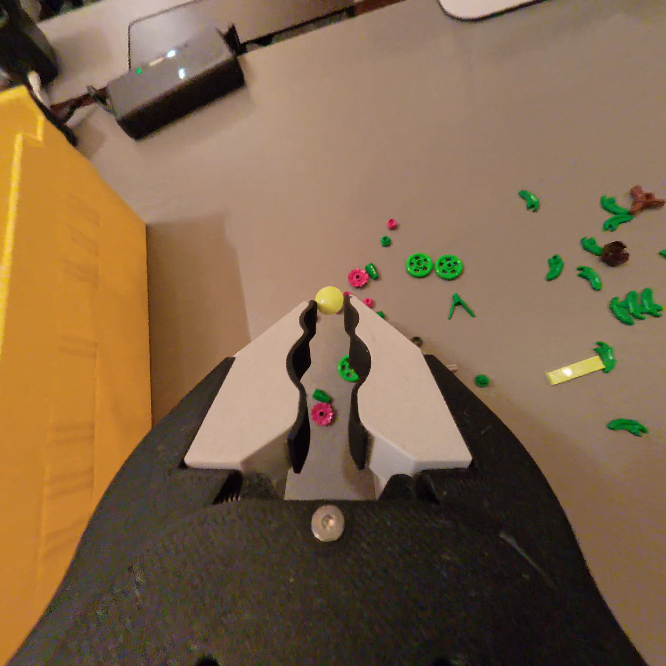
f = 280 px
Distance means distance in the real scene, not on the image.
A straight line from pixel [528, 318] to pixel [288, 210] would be 200 mm long.
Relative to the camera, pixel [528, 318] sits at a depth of 188 mm.
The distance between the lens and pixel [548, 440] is 169 mm.
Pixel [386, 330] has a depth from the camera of 110 mm.
